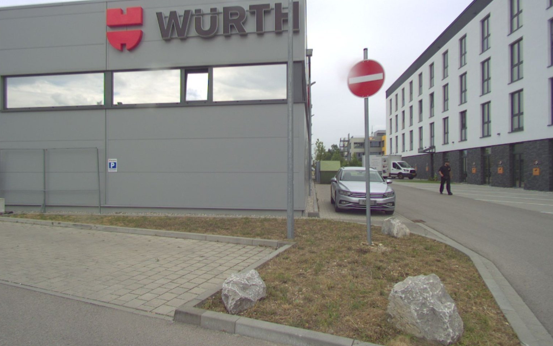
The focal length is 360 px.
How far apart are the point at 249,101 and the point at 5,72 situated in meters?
8.28

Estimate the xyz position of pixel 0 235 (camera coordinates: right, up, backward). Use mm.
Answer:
(-5978, -1322, -7408)

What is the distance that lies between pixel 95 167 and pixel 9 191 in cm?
320

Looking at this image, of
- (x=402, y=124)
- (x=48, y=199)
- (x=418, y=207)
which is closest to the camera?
(x=48, y=199)

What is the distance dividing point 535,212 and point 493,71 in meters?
19.1

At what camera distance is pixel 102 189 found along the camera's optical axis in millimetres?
10949

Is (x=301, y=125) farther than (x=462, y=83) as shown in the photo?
No

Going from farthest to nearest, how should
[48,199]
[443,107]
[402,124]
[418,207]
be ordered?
[402,124], [443,107], [418,207], [48,199]

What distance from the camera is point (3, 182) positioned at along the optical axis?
11.3 meters

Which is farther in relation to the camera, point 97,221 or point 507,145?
point 507,145

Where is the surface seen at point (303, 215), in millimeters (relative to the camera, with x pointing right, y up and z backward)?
(758, -1179, -10447)

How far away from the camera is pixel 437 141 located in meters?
38.7

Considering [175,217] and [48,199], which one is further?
[48,199]

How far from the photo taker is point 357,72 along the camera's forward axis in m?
5.80

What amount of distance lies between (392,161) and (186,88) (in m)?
37.5

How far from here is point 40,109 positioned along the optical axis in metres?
11.2

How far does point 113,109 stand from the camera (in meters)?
10.9

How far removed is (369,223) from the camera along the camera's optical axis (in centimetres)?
856

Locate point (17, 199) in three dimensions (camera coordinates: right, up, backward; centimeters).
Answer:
(-854, -87, -1127)

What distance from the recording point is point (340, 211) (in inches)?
465

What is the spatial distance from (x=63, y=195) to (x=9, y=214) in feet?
4.99

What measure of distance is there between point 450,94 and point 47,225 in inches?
1389

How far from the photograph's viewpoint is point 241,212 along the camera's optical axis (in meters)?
10.6
